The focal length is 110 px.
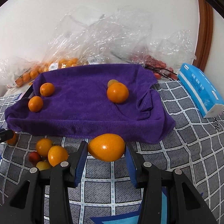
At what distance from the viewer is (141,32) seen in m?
0.211

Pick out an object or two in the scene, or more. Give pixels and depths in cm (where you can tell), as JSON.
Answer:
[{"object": "blue tissue pack", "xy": [198, 89]}, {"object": "purple towel", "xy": [86, 112], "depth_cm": 20.8}, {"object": "yellow fruit", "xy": [46, 153], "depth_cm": 13.5}, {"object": "large orange", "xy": [106, 147], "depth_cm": 10.1}]

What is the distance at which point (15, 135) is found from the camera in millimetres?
162

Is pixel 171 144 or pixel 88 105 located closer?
pixel 171 144

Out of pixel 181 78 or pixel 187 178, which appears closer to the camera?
pixel 187 178

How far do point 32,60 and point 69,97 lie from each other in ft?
1.297

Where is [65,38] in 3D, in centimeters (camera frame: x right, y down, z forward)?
(-16.2, -26.8, 28.7)

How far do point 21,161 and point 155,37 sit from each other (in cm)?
57.2

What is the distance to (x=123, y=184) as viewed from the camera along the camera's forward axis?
12.1cm

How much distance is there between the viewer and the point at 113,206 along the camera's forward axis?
100mm

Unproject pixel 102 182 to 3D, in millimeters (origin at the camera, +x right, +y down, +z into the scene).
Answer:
(-11, 97, 123)

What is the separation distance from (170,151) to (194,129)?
77 millimetres

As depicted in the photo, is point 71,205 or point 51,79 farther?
point 51,79

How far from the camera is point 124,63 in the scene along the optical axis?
0.301m

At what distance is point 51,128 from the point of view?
0.159m

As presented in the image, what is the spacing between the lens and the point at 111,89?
0.666 feet

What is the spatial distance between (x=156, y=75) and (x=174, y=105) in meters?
0.121

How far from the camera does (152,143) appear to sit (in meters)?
0.160
